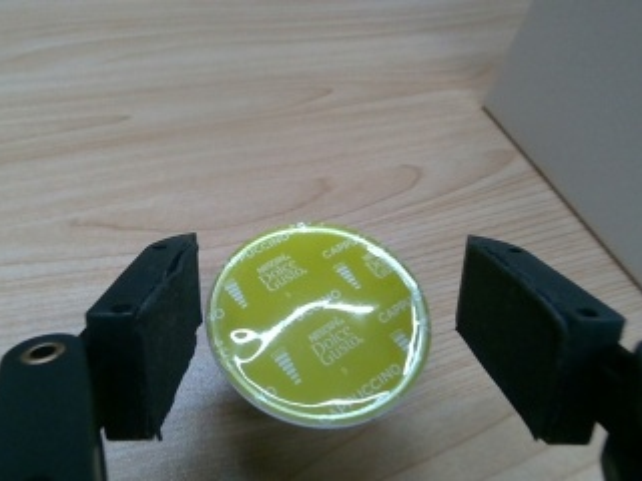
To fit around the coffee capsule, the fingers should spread 4.4 centimeters.
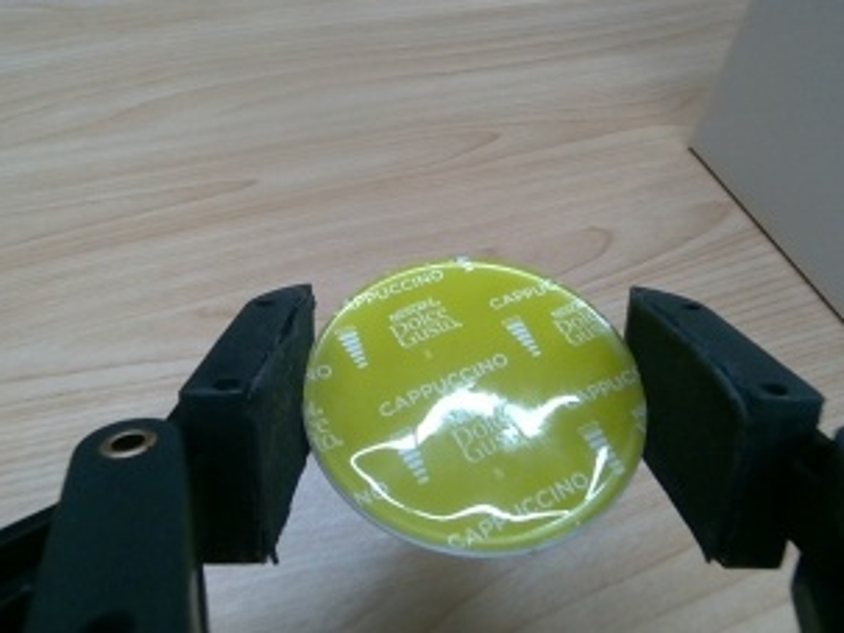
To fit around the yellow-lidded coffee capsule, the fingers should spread 5.0 centimeters.
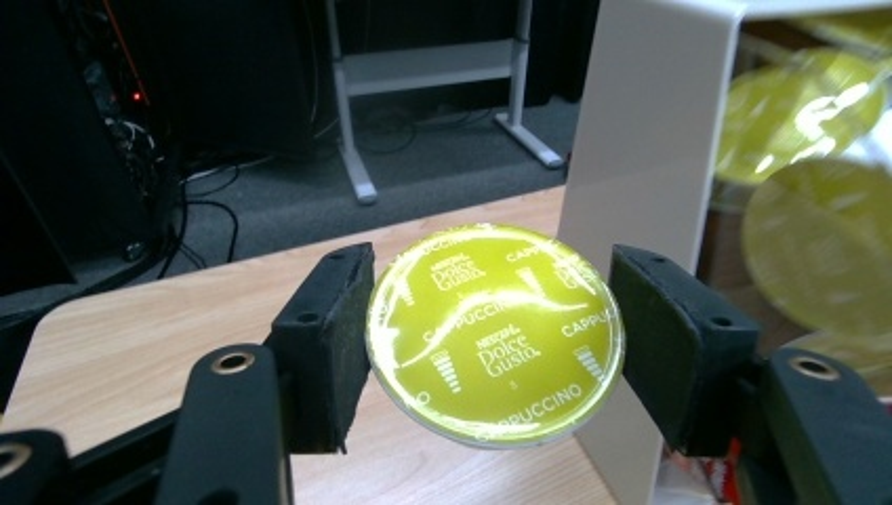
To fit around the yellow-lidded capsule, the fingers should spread 4.9 centimeters.
